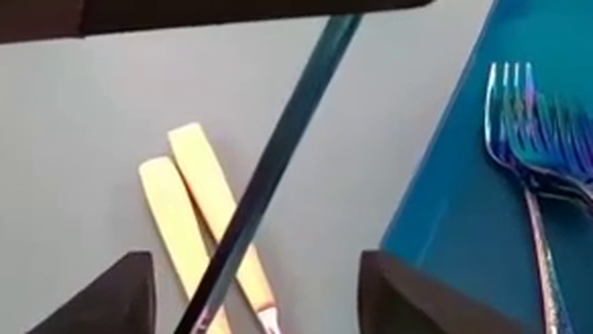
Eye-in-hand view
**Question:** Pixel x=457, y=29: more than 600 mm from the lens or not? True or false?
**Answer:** False.

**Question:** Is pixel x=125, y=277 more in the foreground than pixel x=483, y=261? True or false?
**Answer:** True.

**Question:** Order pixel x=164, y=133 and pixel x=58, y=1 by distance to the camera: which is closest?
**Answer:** pixel x=58, y=1

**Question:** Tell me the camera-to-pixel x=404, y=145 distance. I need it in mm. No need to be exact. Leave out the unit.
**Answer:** 350

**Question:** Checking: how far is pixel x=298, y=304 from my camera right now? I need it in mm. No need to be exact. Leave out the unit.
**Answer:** 292

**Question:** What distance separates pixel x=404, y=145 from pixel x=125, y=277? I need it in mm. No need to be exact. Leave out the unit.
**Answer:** 272

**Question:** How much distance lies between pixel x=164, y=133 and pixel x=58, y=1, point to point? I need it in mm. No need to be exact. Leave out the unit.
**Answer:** 288

